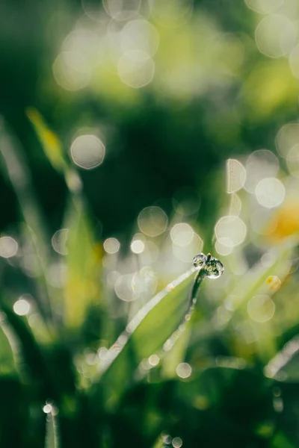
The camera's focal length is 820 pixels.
So how far away from us is the blade of grass with dew at 145,335 in this picture? (Unit: cm) Reply in plain English. The depth is 11.4 cm.
Along the viewing direction, how far away is the spot at pixel 181,293? (Unit: cm) Reply in plain English. It's about 11.2 cm away.
I'm trying to figure out if the spot at pixel 113,279 or the spot at pixel 32,378 is closer to the camera. Which? Reply in plain English. Should be the spot at pixel 32,378.
Let me know the depth of the spot at pixel 235,378. (Unit: cm) Reply in plain English. Somewhere near 11.8 cm.
Using depth, how far is the blade of grass with dew at 145,335 from the spot at pixel 235,378? (Unit: cm) Reply in plain English. roughly 1.5 cm
Estimate the true distance between the spot at pixel 32,378 and the spot at pixel 113,279. (Unit: cm) Reply in plain English. I get 3.1 cm.
